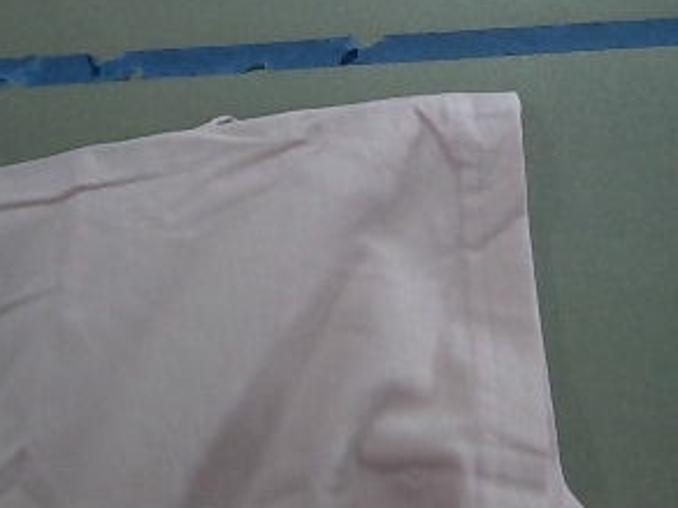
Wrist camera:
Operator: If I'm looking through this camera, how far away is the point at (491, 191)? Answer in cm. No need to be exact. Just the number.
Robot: 31
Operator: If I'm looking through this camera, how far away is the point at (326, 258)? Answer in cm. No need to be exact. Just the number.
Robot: 30
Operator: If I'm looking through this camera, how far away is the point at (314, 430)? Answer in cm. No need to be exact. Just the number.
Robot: 29
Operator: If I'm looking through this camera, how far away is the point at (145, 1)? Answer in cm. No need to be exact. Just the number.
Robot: 33
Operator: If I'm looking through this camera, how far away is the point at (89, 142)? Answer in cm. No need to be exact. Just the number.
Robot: 31
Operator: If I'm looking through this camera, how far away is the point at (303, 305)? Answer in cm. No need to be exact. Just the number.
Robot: 30
